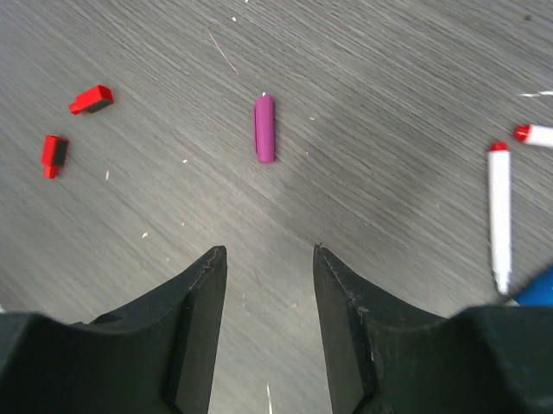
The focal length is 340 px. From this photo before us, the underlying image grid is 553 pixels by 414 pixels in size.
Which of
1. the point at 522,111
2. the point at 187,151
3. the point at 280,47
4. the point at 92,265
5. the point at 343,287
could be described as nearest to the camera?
the point at 343,287

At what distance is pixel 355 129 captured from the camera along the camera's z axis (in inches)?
8.22

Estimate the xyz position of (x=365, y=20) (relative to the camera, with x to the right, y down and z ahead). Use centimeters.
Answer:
(5.6, -11.5, 20.3)

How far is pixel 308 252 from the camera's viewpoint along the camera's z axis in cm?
22.2

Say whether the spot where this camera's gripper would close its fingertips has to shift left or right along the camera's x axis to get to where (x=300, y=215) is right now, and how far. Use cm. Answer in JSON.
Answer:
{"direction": "right", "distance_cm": 2.1}

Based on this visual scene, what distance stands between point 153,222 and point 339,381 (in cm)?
19.9

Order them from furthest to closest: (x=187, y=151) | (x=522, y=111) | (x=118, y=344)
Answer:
(x=187, y=151) → (x=522, y=111) → (x=118, y=344)

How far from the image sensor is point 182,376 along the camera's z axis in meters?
0.080

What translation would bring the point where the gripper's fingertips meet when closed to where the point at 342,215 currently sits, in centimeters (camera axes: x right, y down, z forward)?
(4.7, -1.5, 6.5)

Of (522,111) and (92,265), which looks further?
(92,265)

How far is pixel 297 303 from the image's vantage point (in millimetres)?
227

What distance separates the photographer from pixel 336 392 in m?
0.095

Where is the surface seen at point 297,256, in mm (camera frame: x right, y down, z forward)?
(17, 30, 225)

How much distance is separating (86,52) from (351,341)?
0.950ft

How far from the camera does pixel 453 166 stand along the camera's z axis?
7.67 inches

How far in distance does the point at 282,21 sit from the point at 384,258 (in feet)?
0.537

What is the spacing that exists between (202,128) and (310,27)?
96 mm

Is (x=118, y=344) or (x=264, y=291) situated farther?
(x=264, y=291)

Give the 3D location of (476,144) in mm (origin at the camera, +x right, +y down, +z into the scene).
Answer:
(116, -38, 191)

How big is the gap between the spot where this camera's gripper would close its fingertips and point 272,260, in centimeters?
8.2

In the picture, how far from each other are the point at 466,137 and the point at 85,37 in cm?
28.0

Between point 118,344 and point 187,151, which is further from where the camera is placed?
point 187,151

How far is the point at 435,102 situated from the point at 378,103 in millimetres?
31

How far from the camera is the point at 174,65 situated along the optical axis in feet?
0.789

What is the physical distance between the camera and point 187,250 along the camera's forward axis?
0.812 feet

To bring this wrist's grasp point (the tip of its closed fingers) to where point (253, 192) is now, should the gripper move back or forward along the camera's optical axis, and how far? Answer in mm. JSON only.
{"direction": "forward", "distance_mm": 81}

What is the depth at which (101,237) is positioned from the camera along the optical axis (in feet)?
0.882
